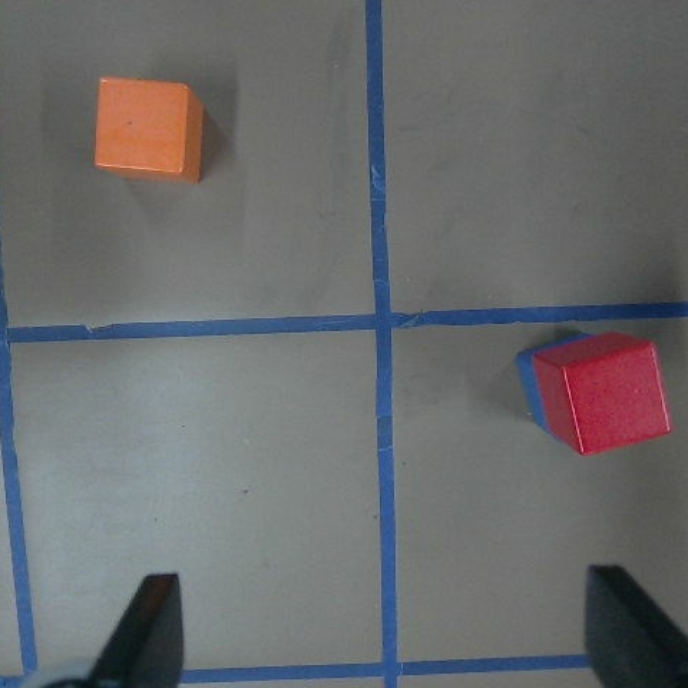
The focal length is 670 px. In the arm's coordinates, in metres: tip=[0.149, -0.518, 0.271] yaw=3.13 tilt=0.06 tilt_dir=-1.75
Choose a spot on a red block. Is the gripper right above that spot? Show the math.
Red block: at (602, 387)
Going straight down, the gripper lands at: (345, 410)
Error right in the picture ≈ 0.128 m
Error up in the picture ≈ 0.023 m
Picture right, in the arm's axes = (cos(yaw), sin(yaw)) = (cos(3.13), sin(3.13)) = (-1.000, 0.012)
Picture up, in the arm's axes = (-sin(yaw), cos(yaw)) = (-0.012, -1.000)
Move = error right × picture right + error up × picture up = 0.128 × (-1.000, 0.012) + 0.023 × (-0.012, -1.000) = (-0.128, -0.021) m
Goal = tip + move = (0.149, -0.518) + (-0.128, -0.021) = (0.021, -0.539) m
Distance to move = √((-0.128)² + (-0.021)²) = 0.130 m
Lined up (within 0.02 m)? 0.130 ≥ 0.02, so no
